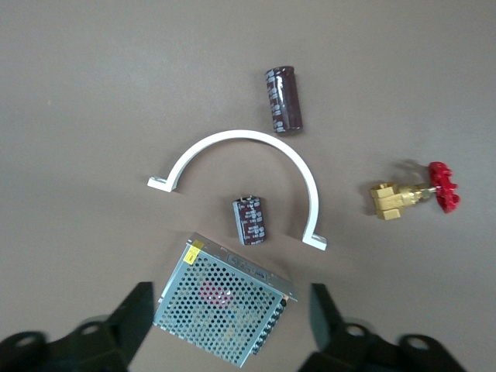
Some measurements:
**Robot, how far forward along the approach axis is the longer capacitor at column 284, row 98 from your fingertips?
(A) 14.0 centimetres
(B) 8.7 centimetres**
A

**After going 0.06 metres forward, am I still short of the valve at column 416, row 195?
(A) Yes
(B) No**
A

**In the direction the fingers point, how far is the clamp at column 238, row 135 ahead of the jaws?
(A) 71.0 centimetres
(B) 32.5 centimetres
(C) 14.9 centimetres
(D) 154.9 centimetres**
C

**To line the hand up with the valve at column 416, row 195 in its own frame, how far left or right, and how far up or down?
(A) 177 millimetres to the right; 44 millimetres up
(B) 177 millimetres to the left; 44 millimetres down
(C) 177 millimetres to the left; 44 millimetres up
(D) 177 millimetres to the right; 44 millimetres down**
A

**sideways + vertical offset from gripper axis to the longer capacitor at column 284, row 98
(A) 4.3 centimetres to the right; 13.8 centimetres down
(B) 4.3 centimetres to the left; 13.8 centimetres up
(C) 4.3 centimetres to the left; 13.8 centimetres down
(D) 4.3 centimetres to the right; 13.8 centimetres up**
D

